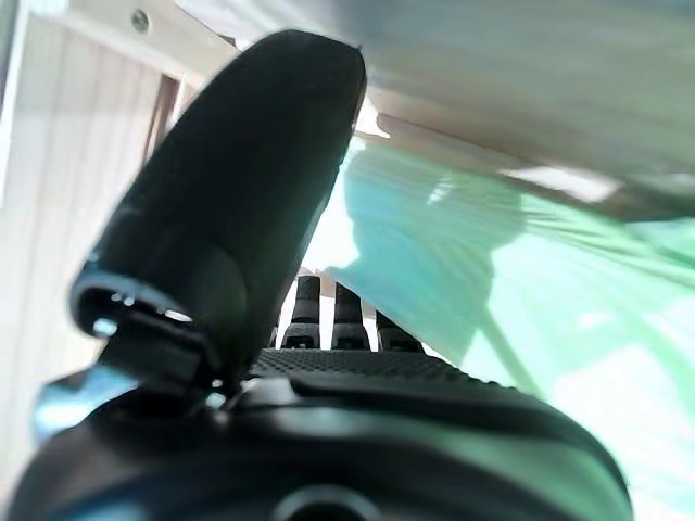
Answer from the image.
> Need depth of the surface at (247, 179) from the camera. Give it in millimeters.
62 mm
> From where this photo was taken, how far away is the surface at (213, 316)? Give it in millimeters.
54 mm
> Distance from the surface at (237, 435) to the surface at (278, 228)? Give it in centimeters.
4 cm
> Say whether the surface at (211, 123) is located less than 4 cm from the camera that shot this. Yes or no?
no
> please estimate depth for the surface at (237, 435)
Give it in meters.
0.05 m
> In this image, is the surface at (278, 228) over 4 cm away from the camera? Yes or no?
yes
